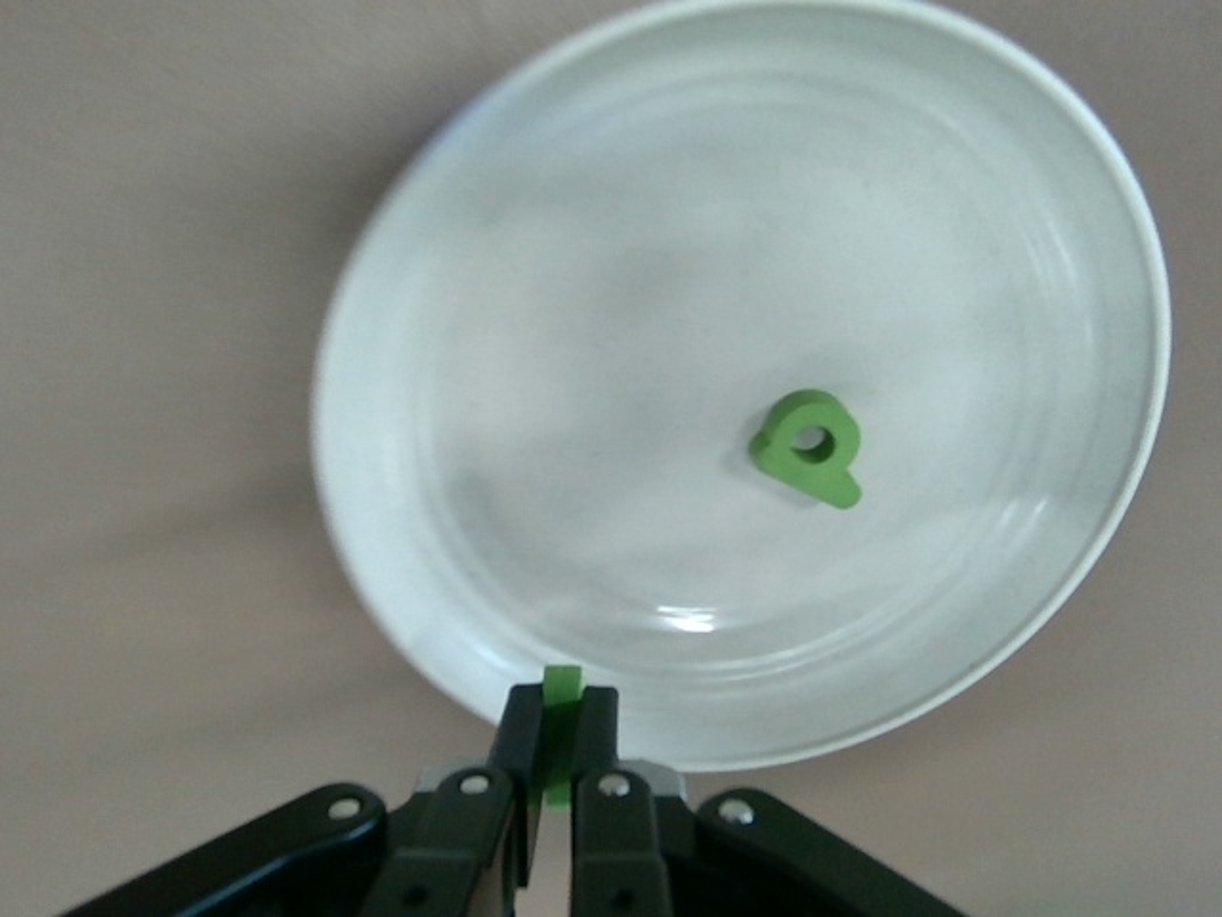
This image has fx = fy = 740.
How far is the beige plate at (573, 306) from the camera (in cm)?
16.6
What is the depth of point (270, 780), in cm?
24.7
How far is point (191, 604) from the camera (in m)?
0.212
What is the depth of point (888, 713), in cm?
21.6
